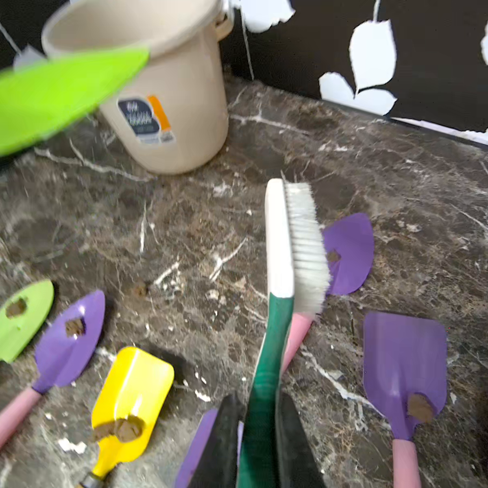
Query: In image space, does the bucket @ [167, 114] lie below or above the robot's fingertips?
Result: Above.
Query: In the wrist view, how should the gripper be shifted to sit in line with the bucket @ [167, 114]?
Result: Left: 10.6 centimeters / up: 7.8 centimeters.
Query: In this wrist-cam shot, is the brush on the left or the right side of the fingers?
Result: Right.
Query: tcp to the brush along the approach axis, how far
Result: 4.6 centimeters.
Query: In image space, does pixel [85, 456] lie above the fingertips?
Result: No.
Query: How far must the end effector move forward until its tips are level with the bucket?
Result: 30.3 centimeters.
